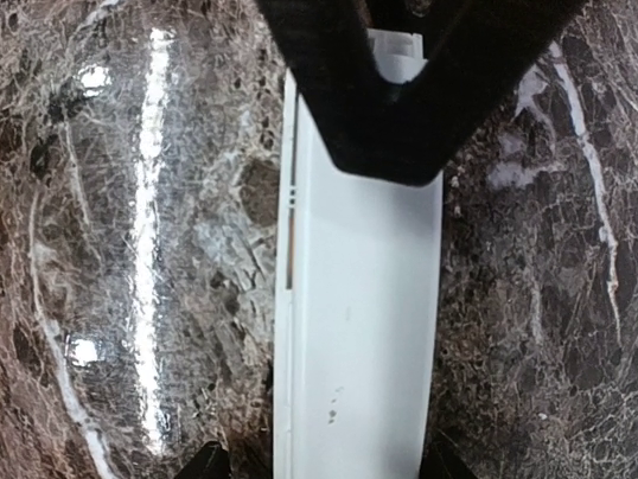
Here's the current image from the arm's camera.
**What's the distance from my viewpoint to the point at 2,288, in centimeters? Answer in JSON.**
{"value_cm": 9.5}

**For this image, determine the depth of the point at 173,25. Give it in centimeters. Answer in JSON.**
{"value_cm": 9.8}

**Calculate the distance from the point at 267,308 to the point at 374,376. Give it in centimeters. Answer in JSON.**
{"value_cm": 3.5}

**In this image, is the point at 374,376 over 10 cm away from the camera? Answer in JSON.**
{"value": false}

**For the log: distance between the point at 49,478 and the point at 2,288, in centimeters? Answer in JSON.**
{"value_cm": 6.2}

**Find the real distance, not the image one, between the point at 255,446 and the point at 127,471. Give it in centimeters. Answer in JSON.**
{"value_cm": 4.1}

**what is distance of the point at 127,471 to the camera
Give it in centimeters. Answer in JSON.**
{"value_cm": 9.7}

**Compute the depth of the point at 255,446 in camera coordinates. Give it in centimeters. Answer in JSON.**
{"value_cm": 9.9}

